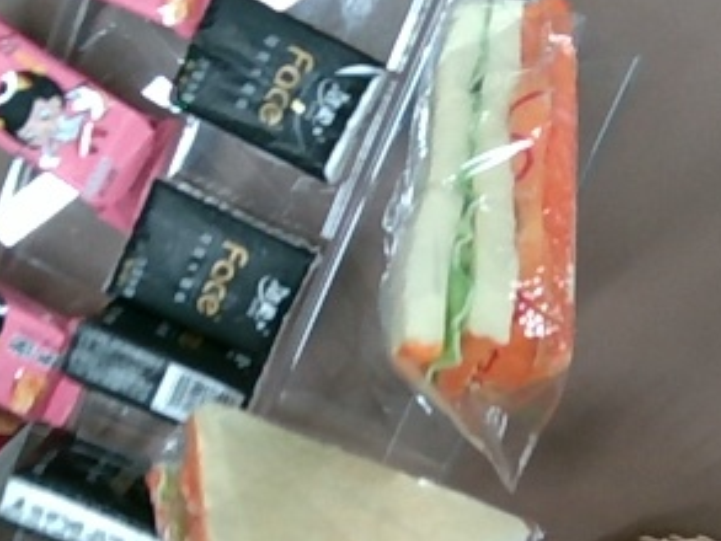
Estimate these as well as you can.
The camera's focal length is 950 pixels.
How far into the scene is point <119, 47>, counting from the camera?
Roughly 50.3 centimetres.
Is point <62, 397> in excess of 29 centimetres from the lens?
Yep.
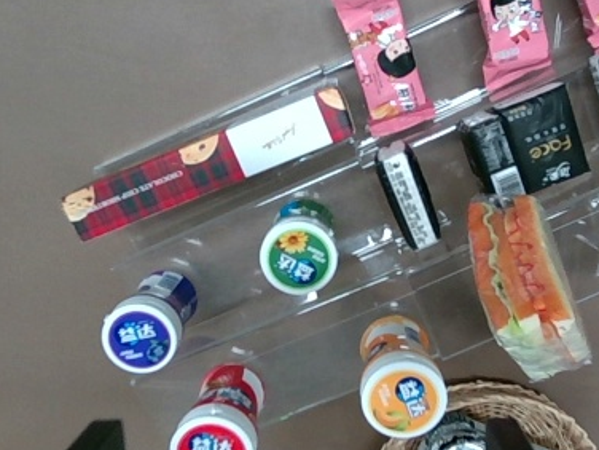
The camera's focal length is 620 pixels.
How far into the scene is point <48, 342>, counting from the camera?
Roughly 65.2 centimetres.
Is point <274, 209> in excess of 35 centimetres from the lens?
Yep.
